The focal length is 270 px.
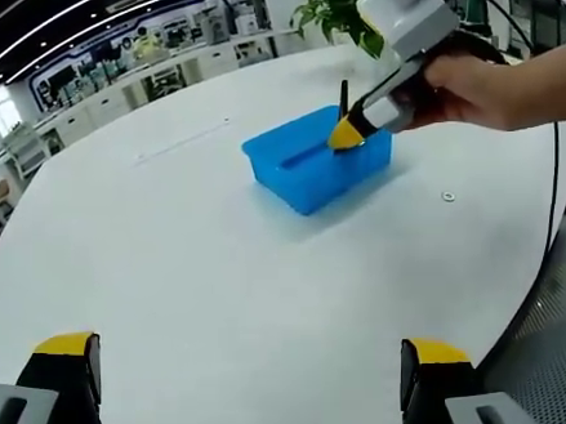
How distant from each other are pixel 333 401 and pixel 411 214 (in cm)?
20.0

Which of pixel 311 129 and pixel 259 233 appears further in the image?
pixel 311 129

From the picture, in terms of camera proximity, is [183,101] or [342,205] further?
[183,101]

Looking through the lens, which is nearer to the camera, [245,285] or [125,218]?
[245,285]

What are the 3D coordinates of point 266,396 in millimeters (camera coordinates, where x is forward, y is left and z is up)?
(163, 8, -133)

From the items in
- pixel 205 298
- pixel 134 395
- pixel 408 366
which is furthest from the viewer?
pixel 205 298

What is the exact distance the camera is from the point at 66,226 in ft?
1.215

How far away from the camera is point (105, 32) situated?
3.326 meters

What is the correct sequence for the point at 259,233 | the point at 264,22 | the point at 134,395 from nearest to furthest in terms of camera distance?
the point at 134,395, the point at 259,233, the point at 264,22

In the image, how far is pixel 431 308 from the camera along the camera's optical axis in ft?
0.621

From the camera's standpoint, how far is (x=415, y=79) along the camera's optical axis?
178 millimetres

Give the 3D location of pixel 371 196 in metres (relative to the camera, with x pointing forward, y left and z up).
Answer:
(0.301, -0.103, 0.017)

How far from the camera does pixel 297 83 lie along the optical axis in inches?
26.88

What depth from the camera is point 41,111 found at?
11.325 feet

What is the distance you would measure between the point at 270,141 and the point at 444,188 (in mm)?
229

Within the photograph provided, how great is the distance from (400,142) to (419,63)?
0.223 metres

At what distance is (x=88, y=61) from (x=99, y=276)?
535.7 centimetres

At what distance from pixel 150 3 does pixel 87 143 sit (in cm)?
476.4

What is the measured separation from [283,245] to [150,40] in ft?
17.467

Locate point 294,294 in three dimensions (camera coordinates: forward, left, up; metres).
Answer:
(0.226, -0.011, -0.071)

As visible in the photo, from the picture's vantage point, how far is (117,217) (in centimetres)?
35.9

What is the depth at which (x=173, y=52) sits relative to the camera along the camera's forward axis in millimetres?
3589

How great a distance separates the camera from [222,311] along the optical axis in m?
0.223
